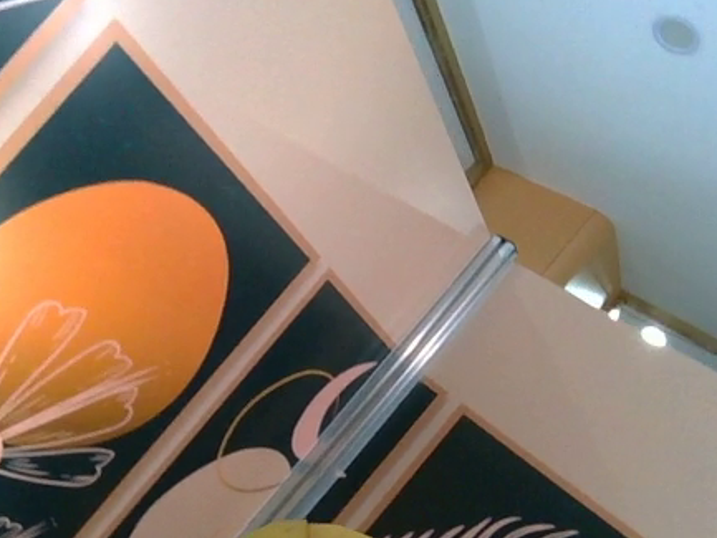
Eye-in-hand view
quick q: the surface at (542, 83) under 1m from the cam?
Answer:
no
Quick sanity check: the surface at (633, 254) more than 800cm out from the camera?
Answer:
no
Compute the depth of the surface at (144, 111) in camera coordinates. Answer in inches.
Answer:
18.7in
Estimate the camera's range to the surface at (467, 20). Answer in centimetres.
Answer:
264.4cm
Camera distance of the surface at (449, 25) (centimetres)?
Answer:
276.8cm
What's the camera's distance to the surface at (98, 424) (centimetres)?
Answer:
58.0cm
